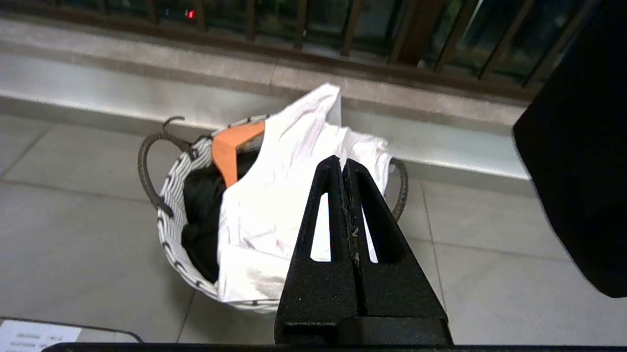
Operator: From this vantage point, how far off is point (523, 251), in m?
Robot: Point (523, 251) sits about 0.886 metres away.
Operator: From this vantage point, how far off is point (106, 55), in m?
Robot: Point (106, 55) sits about 0.786 metres away.
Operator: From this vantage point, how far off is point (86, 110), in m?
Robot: Point (86, 110) sits about 0.926 metres away.
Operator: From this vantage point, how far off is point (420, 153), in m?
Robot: Point (420, 153) sits about 0.949 metres away.
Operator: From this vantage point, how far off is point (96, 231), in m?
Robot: Point (96, 231) sits about 0.760 metres away.
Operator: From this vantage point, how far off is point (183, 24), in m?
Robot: Point (183, 24) sits about 0.824 metres away.
